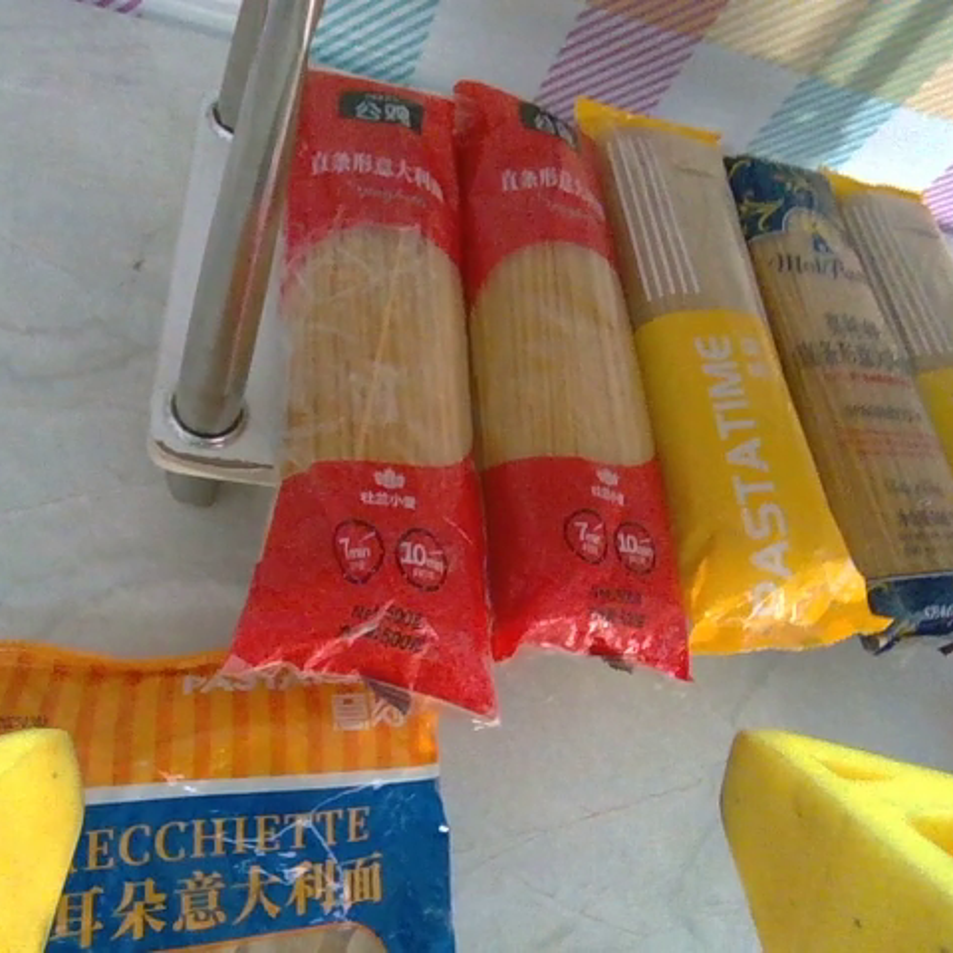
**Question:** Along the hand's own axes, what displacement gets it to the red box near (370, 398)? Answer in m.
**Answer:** left: 0.009 meters / down: 0.023 meters / forward: 0.192 meters

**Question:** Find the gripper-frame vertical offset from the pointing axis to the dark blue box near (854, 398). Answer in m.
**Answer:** down: 0.057 meters

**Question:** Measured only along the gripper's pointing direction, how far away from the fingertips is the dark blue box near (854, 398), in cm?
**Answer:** 28.6 centimeters

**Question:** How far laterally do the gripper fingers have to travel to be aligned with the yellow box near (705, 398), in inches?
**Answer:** right: 5.3 inches

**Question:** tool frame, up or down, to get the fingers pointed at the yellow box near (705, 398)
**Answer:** down

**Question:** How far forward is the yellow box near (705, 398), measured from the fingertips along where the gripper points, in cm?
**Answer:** 24.9 centimeters

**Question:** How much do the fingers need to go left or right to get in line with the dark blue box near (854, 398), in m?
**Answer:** right: 0.223 meters

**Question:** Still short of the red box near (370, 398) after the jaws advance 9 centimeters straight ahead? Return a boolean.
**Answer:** true

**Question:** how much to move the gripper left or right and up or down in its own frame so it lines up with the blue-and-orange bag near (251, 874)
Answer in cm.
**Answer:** left: 4.7 centimeters / down: 15.3 centimeters

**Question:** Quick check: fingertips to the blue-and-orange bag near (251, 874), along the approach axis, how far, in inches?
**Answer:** 4.0 inches

